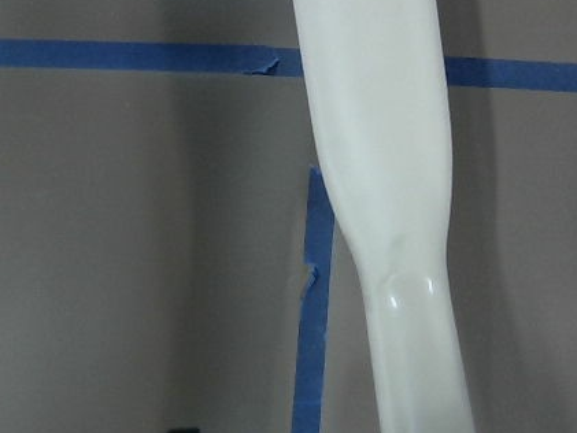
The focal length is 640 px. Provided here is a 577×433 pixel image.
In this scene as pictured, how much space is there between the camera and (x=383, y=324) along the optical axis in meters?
0.173

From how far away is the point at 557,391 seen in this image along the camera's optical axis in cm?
21.2

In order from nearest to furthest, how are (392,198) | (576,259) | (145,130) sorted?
1. (392,198)
2. (576,259)
3. (145,130)

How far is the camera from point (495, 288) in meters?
0.215

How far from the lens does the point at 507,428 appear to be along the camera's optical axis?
21.4cm

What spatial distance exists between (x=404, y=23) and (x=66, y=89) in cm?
12.9

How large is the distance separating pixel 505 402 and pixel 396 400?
63 millimetres

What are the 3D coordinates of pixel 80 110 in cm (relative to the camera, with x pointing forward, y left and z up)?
(23.6, 7.4, 3.8)

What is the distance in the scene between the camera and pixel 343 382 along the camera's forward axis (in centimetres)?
22.1

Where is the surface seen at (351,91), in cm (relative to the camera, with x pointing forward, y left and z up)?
(17.2, -1.7, 3.4)

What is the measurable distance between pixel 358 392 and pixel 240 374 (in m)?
0.042

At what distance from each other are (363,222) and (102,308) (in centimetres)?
11.0

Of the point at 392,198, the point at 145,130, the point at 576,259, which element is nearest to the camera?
the point at 392,198

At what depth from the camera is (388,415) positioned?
0.174 m

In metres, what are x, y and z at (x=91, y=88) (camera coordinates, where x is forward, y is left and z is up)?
(0.235, 0.070, 0.046)

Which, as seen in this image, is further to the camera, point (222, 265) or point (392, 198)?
point (222, 265)

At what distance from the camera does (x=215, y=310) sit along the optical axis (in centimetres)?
22.8

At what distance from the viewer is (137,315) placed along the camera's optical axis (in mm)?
232

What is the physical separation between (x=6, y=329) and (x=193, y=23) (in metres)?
0.128

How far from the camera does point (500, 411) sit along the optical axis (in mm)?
214

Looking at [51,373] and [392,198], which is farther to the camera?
[51,373]

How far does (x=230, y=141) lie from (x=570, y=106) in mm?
119
